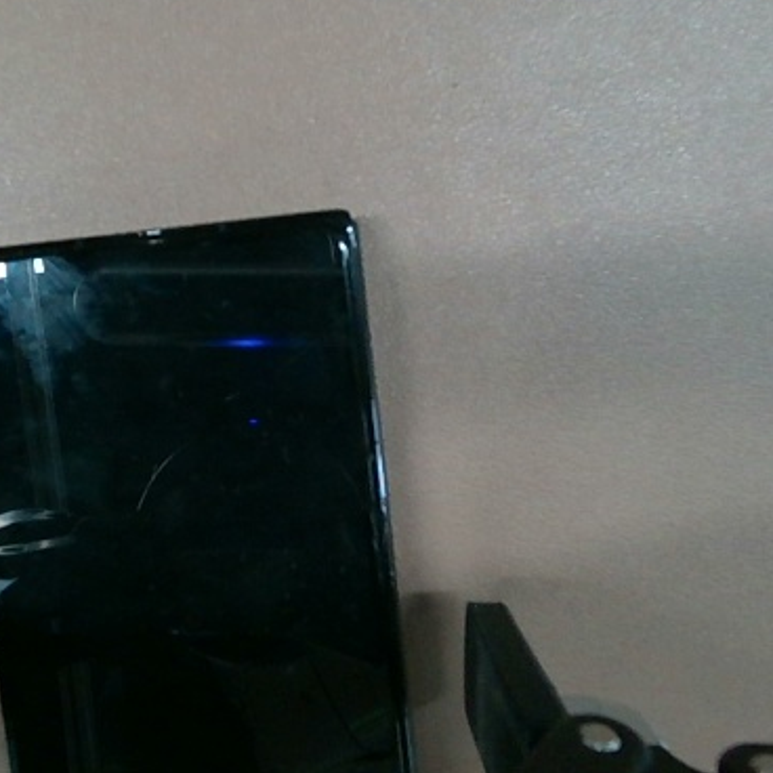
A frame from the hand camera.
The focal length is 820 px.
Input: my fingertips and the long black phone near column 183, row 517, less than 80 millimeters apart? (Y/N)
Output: Y.
